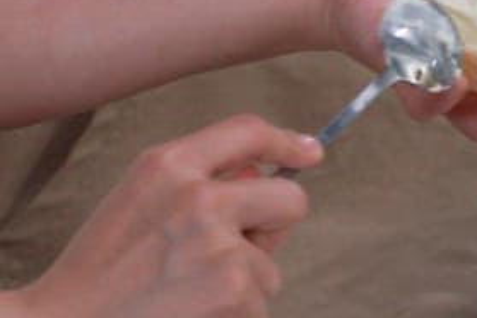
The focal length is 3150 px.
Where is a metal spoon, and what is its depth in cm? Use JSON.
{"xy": [406, 57], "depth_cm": 158.0}
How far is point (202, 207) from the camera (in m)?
1.413
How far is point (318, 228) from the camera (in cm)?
187.8
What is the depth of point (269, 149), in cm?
143.9
